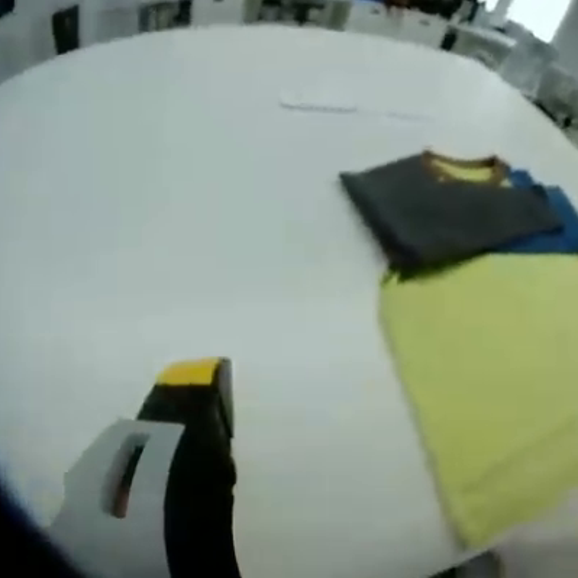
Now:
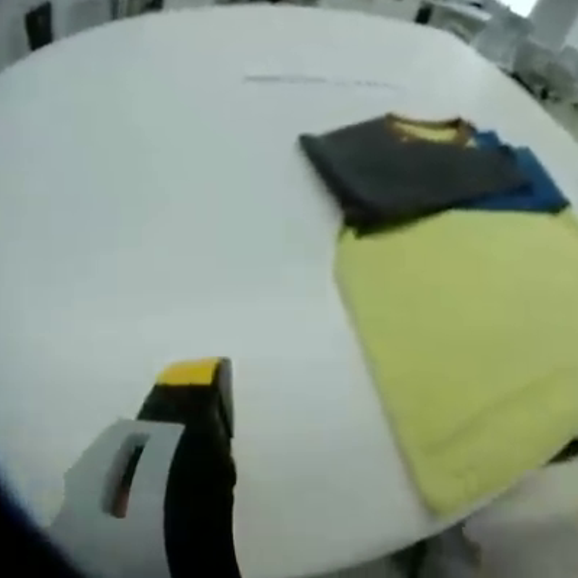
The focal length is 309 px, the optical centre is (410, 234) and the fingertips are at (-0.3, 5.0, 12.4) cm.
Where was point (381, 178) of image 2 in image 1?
[420, 220]
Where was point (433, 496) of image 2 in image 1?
[465, 529]
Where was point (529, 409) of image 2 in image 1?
[559, 448]
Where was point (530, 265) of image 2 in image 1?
[562, 308]
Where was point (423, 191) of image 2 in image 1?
[461, 234]
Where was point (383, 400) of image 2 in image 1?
[423, 442]
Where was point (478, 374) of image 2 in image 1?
[513, 416]
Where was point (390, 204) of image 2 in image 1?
[430, 248]
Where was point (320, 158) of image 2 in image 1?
[362, 199]
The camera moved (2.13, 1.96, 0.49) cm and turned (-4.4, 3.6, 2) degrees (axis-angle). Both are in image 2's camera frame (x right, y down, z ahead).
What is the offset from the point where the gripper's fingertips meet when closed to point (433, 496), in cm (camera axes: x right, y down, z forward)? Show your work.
Same point in image 1: (465, 529)
Lens distortion: too large to triangulate
Depth ≈ 15.3 cm
Right of the camera ≈ 1.6 cm
Down from the camera ≈ 17.9 cm
Offset = (right, down, depth) − fingertips = (1.6, 17.9, 15.3) − (-0.3, 5.0, 12.4) = (1.9, 12.9, 2.9) cm
Between the fingers? no
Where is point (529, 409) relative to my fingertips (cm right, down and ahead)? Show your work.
Same point in image 1: (559, 448)
Lens distortion: too large to triangulate
Depth ≈ 21.7 cm
Right of the camera ≈ 10.1 cm
Down from the camera ≈ 14.9 cm
Offset = (right, down, depth) − fingertips = (10.1, 14.9, 21.7) − (-0.3, 5.0, 12.4) = (10.4, 9.9, 9.3) cm
Between the fingers? no
